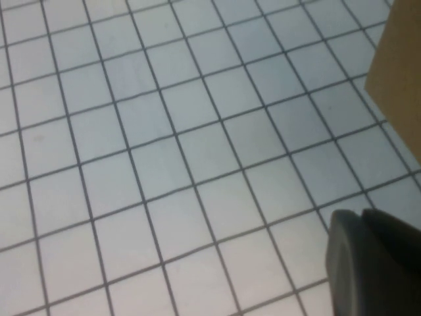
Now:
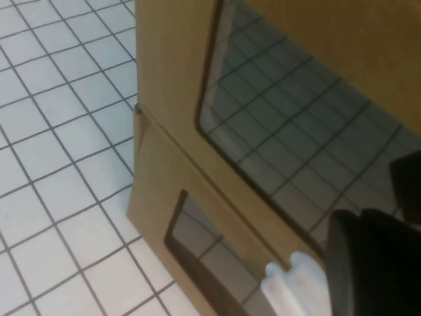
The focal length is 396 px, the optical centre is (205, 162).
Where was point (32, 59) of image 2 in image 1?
out of view
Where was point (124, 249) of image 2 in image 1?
out of view
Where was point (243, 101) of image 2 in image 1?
out of view
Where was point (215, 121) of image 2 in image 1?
out of view
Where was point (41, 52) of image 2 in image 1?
out of view
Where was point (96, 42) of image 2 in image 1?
out of view
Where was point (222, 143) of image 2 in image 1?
out of view
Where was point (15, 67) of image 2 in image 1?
out of view
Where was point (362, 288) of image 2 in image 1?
on the gripper
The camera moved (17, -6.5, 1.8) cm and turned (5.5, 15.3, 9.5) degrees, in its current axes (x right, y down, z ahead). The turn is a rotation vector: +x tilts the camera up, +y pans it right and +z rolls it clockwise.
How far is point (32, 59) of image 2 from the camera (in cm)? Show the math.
Same point in image 1: out of view, so can't triangulate
Depth by eye: about 45.0 cm
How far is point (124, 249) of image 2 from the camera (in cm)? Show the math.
Same point in image 1: out of view, so can't triangulate
Depth by eye: about 34.0 cm
